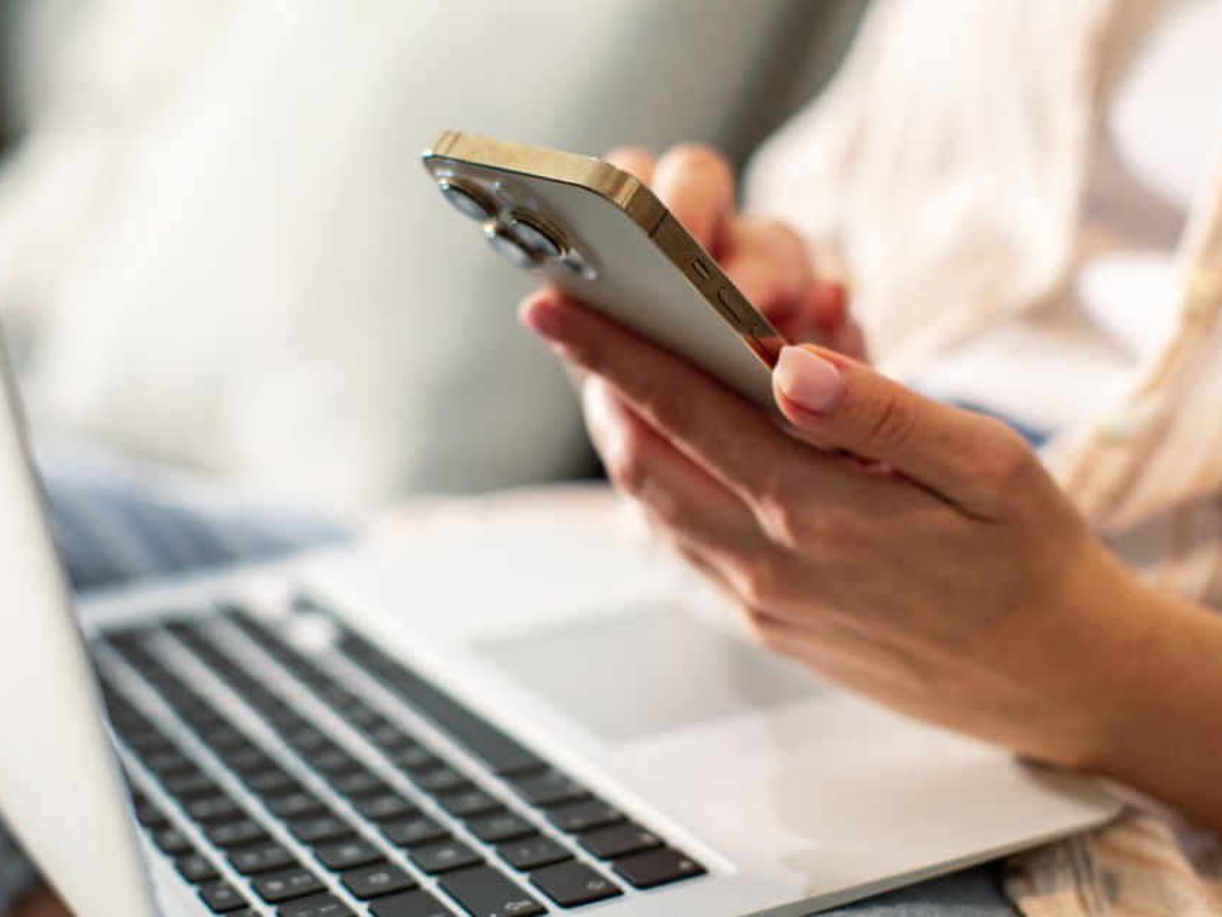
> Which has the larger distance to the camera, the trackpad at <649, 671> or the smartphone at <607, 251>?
The trackpad
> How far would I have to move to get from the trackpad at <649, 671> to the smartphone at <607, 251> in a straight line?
Approx. 8 in
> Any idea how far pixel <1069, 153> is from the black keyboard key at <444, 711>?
Approx. 10 in
